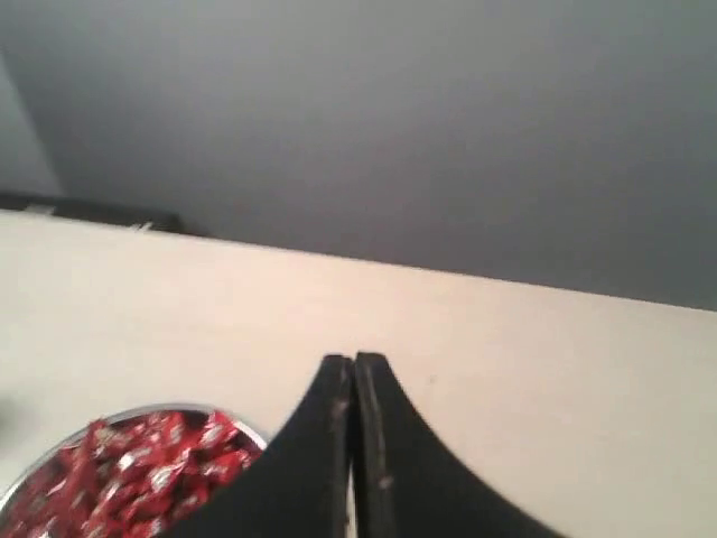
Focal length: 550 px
sideways move to the red candy at x=136, y=475 (metres; count right as positive): -0.17
axial distance tip to the red candy at x=136, y=475 (metres): 0.26
